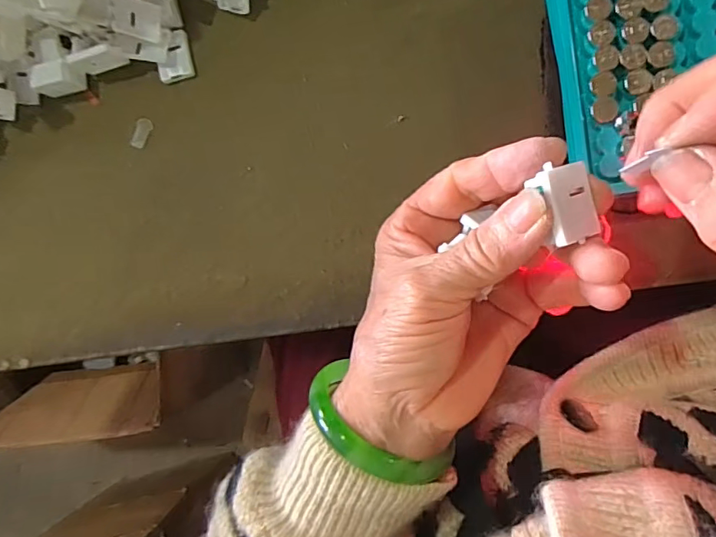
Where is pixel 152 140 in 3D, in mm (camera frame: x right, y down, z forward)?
(-120, -75, 301)

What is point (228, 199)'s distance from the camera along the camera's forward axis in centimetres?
29.4

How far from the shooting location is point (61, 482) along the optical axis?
1.222 meters

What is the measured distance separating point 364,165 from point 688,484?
212 millimetres

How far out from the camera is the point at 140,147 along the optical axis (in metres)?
0.301

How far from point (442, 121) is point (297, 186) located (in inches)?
3.48

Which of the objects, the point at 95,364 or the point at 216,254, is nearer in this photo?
the point at 216,254

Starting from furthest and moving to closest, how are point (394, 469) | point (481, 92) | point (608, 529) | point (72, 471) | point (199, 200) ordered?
point (72, 471) > point (199, 200) > point (481, 92) > point (394, 469) > point (608, 529)

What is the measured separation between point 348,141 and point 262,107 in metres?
0.055

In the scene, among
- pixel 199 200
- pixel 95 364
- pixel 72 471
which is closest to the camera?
pixel 199 200

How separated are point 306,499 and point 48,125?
0.870 ft

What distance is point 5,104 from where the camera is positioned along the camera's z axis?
0.301 m

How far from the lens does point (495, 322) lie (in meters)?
0.211

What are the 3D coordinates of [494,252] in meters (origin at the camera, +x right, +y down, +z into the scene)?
(0.049, -0.006, 0.174)

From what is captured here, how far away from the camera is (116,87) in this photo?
30.4cm

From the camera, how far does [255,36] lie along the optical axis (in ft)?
0.947

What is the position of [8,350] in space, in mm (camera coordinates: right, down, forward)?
(-215, 51, 322)

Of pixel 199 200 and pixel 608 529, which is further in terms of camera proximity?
pixel 199 200

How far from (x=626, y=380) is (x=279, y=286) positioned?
21.8cm

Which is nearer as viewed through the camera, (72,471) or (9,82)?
(9,82)

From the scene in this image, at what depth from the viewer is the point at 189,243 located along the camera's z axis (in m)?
0.301

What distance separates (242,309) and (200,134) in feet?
0.344

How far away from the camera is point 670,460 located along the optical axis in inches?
9.81
